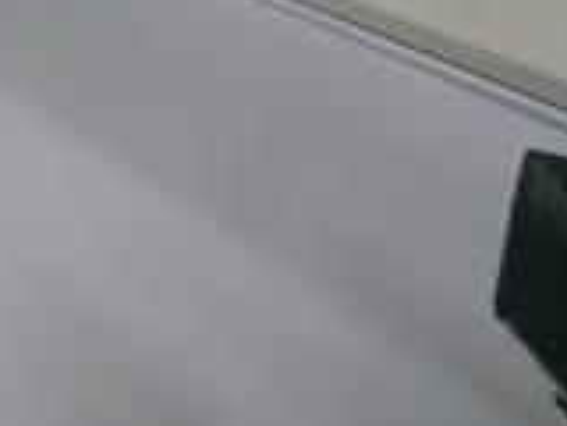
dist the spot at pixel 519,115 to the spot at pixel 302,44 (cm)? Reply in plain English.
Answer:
The vector from the spot at pixel 519,115 to the spot at pixel 302,44 has a length of 6.9 cm.
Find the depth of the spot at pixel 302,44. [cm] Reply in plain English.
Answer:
Along the camera's viewing axis, the spot at pixel 302,44 is 25.3 cm out.
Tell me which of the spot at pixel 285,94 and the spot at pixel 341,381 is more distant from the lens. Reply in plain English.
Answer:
Ranking the spot at pixel 285,94 and the spot at pixel 341,381 by depth, the farther comes out as the spot at pixel 285,94.
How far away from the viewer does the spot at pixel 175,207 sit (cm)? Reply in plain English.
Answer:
In camera coordinates, the spot at pixel 175,207 has a depth of 21.2 cm.
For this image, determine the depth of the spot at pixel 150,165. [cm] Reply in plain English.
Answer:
Along the camera's viewing axis, the spot at pixel 150,165 is 22.2 cm out.
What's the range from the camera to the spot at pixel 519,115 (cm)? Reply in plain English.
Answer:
The distance from the camera to the spot at pixel 519,115 comes out to 22.9 cm.
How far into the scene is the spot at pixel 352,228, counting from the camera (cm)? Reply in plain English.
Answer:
In camera coordinates, the spot at pixel 352,228 has a depth of 20.6 cm.
